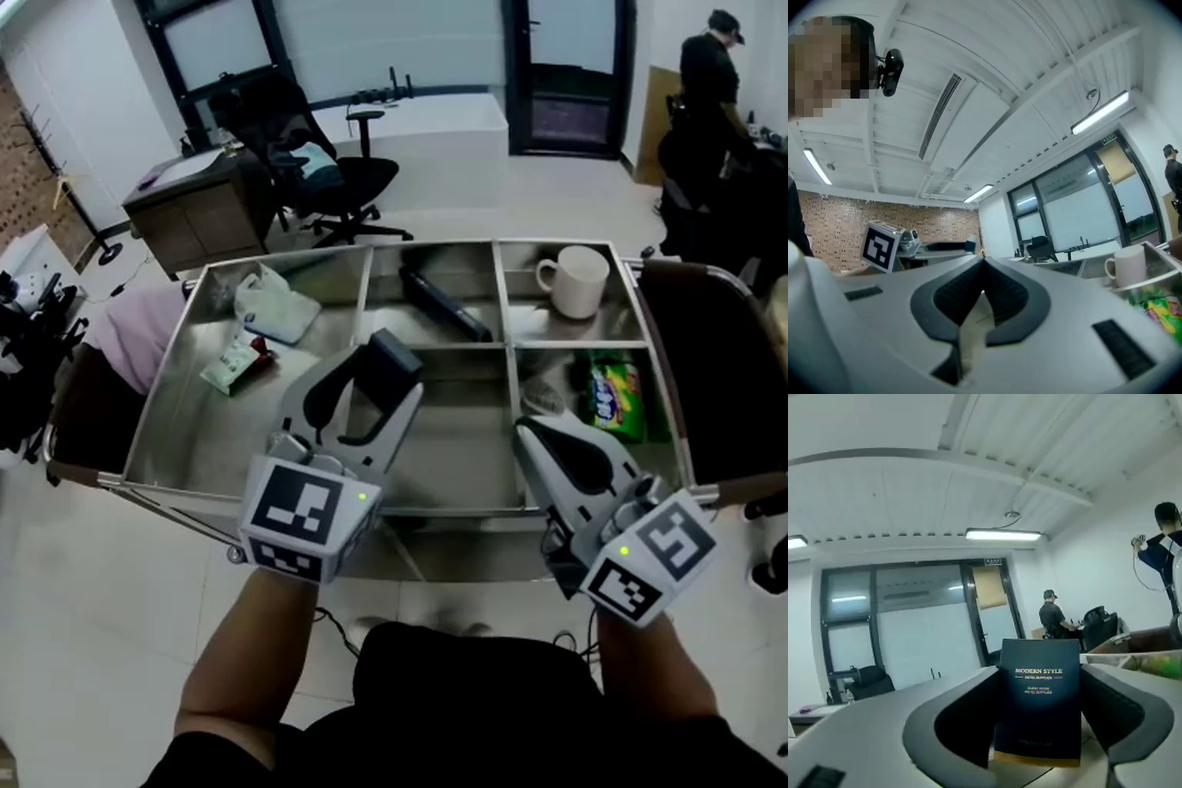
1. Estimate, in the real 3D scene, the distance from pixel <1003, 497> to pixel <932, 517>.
roughly 3.6 ft
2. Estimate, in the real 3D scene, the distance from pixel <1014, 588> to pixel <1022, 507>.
roughly 5.3 ft
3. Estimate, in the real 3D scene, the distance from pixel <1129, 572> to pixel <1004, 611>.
roughly 7.9 ft
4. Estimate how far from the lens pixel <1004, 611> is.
roughly 10.7 ft
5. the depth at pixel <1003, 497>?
roughly 7.2 ft
